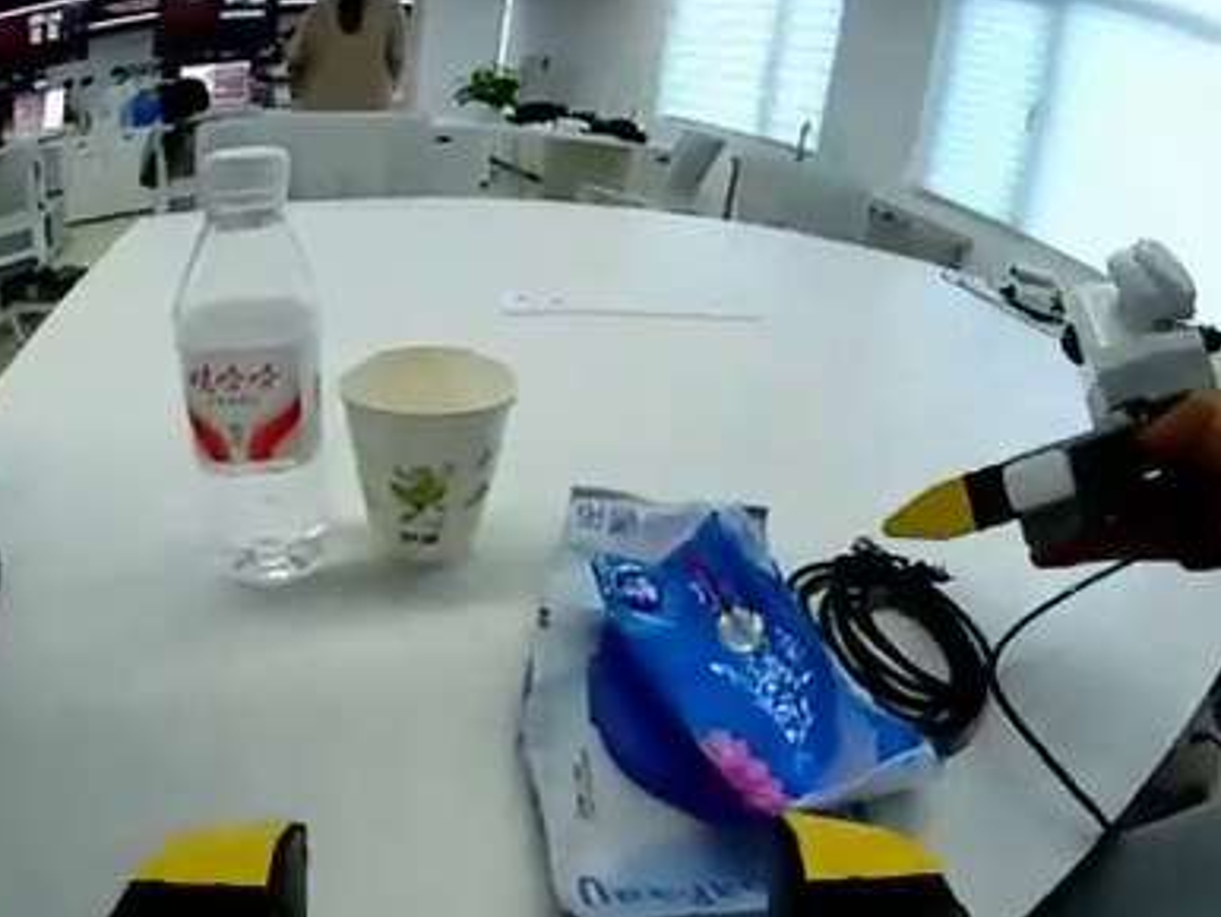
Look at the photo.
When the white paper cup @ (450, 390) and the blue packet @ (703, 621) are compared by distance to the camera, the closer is the blue packet.
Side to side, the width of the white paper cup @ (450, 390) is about 2.2 in.
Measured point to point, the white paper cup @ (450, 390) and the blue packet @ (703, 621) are 5.7 in apart.
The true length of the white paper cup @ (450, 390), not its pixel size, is 3.6 in.
